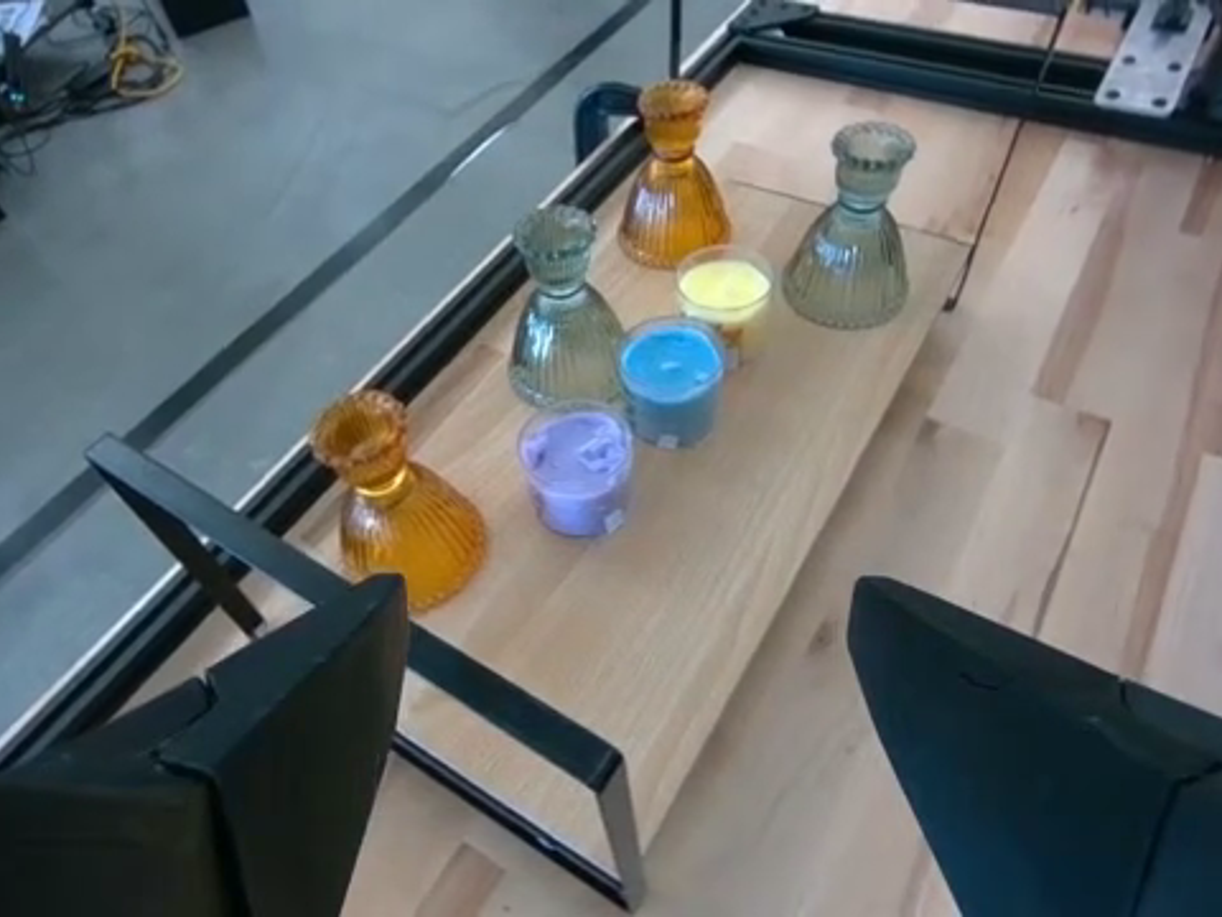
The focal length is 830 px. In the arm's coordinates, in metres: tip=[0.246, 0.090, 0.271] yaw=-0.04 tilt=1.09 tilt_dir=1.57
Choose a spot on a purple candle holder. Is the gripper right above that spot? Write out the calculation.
Purple candle holder: at (576, 447)
Where the gripper would land: below the picture
Error right in the picture ~ -0.014 m
Error up in the picture ~ 0.200 m
Picture right, in the arm's axes = (cos(yaw), sin(yaw)) = (cos(-0.04), sin(-0.04)) = (0.999, -0.040)
Picture up, in the arm's axes = (-sin(yaw), cos(yaw)) = (0.040, 0.999)
Move = error right * picture right + error up * picture up = -0.014 * (0.999, -0.040) + 0.200 * (0.040, 0.999) = (-0.006, 0.200) m
Goal = tip + move = (0.246, 0.090) + (-0.006, 0.200) = (0.240, 0.290) m
Length of the move = sqrt((-0.006)**2 + 0.200**2) = 0.200 m
Lined up (within 0.02 m)? 0.200 >= 0.02, so no
